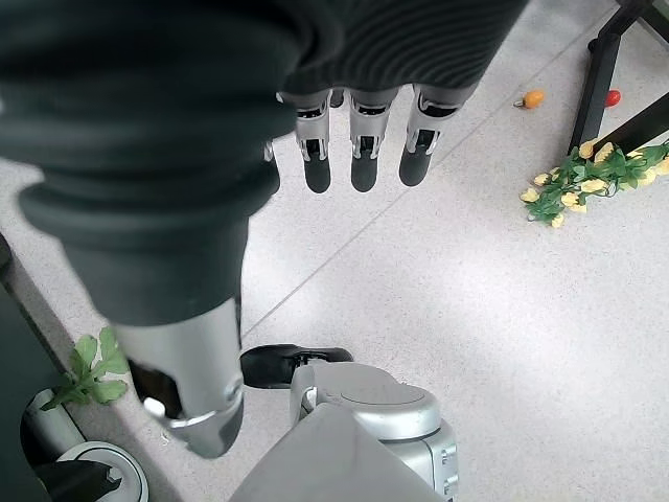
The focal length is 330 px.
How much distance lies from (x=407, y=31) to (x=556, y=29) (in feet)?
2.79

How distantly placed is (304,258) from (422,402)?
40.6 cm

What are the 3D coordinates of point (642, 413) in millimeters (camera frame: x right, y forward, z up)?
(538, 539, -242)

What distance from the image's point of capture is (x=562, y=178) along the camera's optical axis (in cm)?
56.4

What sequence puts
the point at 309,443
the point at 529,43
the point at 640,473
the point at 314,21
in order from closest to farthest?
the point at 314,21
the point at 309,443
the point at 640,473
the point at 529,43

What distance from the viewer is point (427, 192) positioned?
0.60m

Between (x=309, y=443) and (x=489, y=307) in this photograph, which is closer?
(x=309, y=443)

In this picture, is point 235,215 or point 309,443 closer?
point 235,215

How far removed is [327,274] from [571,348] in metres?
0.43

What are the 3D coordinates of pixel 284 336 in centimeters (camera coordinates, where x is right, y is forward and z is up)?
(-5.8, 56.0, -11.7)

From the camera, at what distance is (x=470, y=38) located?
8.5 cm

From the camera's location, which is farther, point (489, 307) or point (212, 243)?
point (489, 307)

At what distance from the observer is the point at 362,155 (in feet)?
0.66

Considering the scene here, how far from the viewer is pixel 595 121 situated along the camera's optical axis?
1.919ft

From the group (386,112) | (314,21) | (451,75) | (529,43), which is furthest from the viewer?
(529,43)

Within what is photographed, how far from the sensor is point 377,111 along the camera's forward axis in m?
0.16

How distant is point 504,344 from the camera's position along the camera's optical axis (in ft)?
1.83

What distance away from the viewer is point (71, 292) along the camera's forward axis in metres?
0.58

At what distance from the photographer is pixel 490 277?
57.5 cm

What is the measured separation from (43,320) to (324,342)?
0.49 m

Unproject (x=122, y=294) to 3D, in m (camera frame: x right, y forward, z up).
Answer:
(-0.048, 0.081, -0.007)

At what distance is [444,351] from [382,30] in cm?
55.2

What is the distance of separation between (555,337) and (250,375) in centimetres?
51.6
